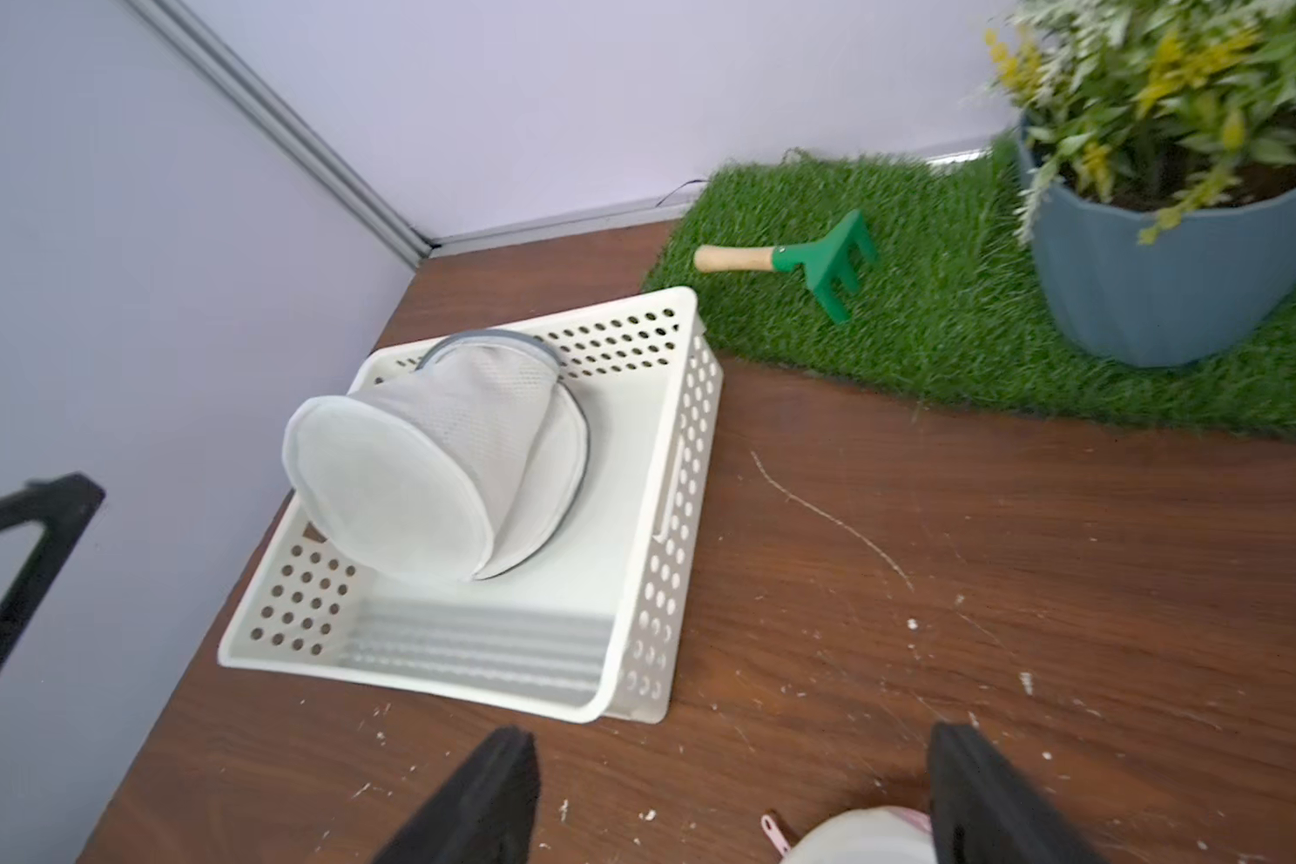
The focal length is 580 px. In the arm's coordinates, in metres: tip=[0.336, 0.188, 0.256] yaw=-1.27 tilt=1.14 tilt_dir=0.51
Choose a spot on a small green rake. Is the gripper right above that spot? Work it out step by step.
Small green rake: at (827, 263)
Where the gripper would land: (905, 839)
Gap right in the picture: about 0.009 m, ignoring height (the point only appears left of the landing spot because of the viewpoint)
Gap up in the picture: about 0.319 m
Picture right, in the arm's axes = (cos(yaw), sin(yaw)) = (cos(-1.27), sin(-1.27)) = (0.296, -0.955)
Picture up, in the arm's axes = (-sin(yaw), cos(yaw)) = (0.955, 0.296)
Move = gap right * picture right + gap up * picture up = 0.009 * (0.296, -0.955) + 0.319 * (0.955, 0.296) = (0.307, 0.086) m
New position = tip + move = (0.336, 0.188) + (0.307, 0.086) = (0.643, 0.274) m
Distance to move = sqrt(0.307^2 + 0.086^2) = 0.319 m
Lined up (within 0.02 m)? 0.319 >= 0.02, so no
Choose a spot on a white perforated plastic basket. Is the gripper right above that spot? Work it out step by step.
White perforated plastic basket: at (554, 640)
Where the gripper would land: (905, 839)
Gap right in the picture: about -0.223 m
Gap up in the picture: about 0.113 m
Picture right, in the arm's axes = (cos(yaw), sin(yaw)) = (cos(-1.27), sin(-1.27)) = (0.296, -0.955)
Picture up, in the arm's axes = (-sin(yaw), cos(yaw)) = (0.955, 0.296)
Move = gap right * picture right + gap up * picture up = -0.223 * (0.296, -0.955) + 0.113 * (0.955, 0.296) = (0.042, 0.246) m
New position = tip + move = (0.336, 0.188) + (0.042, 0.246) = (0.378, 0.434) m
Distance to move = sqrt(0.042^2 + 0.246^2) = 0.250 m
Lined up (within 0.02 m)? 0.250 >= 0.02, so no
